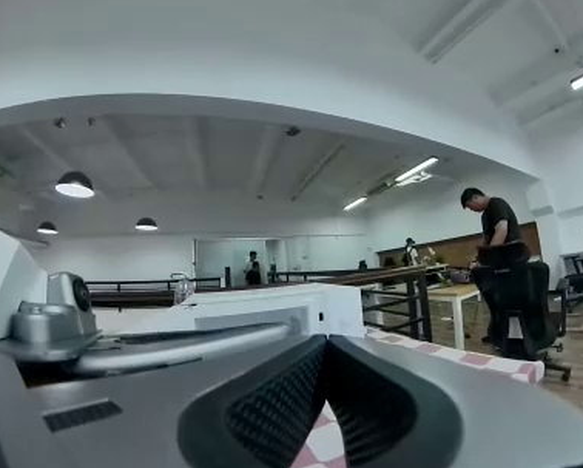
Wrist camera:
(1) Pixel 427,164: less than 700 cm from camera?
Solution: yes
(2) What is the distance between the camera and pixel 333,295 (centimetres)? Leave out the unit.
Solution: 57.5
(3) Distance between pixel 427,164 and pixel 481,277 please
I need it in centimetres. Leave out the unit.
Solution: 335.0
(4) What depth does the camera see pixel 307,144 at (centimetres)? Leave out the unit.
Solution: 439.5
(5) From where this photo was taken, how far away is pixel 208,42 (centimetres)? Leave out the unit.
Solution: 138.8
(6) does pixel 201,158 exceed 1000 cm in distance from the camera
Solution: no
